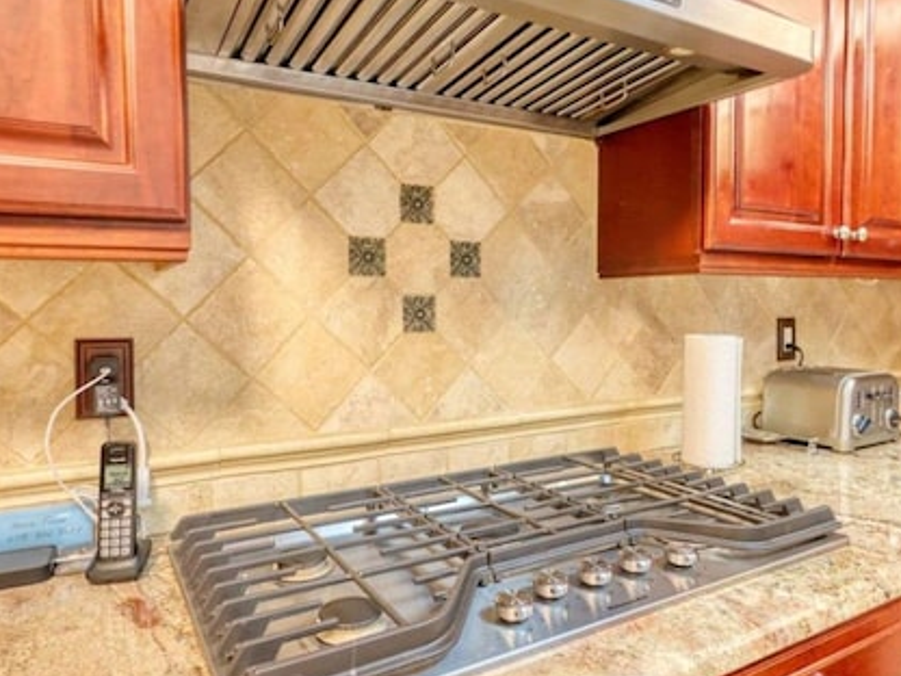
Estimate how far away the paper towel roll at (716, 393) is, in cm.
133.7
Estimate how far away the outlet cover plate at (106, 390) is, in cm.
95.4
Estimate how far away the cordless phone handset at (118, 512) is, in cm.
86.5
